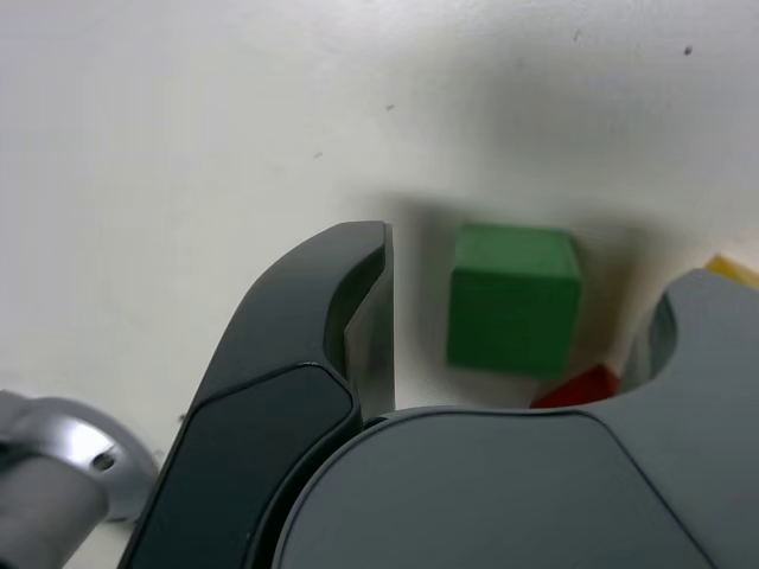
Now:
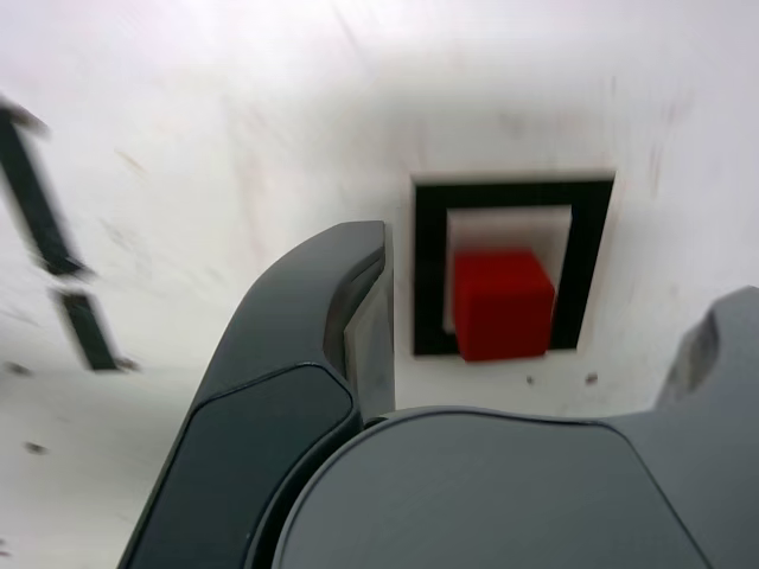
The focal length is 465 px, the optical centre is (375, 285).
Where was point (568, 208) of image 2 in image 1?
out of view
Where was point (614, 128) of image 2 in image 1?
out of view
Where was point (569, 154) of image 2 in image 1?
out of view
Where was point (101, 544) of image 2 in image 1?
out of view
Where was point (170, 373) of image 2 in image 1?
out of view
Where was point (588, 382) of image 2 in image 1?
out of view
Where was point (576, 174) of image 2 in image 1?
out of view
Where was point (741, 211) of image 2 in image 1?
out of view
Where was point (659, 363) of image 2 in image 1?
out of view
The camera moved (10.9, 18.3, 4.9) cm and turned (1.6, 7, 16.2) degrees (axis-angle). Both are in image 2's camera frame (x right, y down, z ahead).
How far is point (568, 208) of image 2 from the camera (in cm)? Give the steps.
Same point in image 1: out of view, so can't triangulate
Depth ≈ 22.6 cm
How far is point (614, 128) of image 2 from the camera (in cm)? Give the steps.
Same point in image 1: out of view, so can't triangulate
Depth ≈ 20.8 cm
